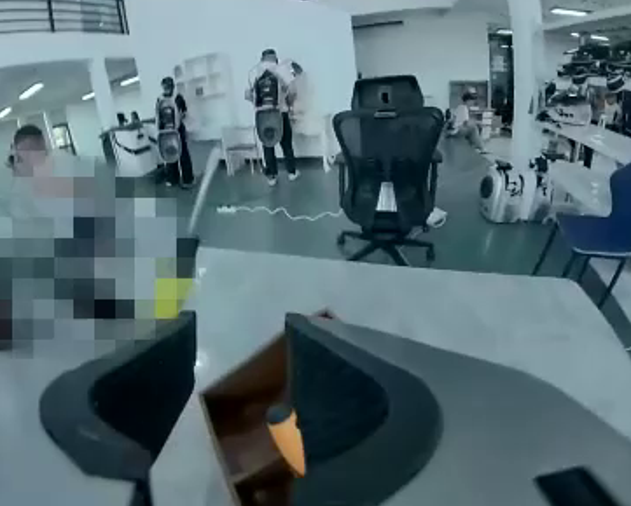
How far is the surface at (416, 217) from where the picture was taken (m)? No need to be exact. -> 1.5
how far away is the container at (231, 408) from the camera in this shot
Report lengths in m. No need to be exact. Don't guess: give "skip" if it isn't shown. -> 0.3
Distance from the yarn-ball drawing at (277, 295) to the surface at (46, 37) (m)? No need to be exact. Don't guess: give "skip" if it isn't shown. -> skip
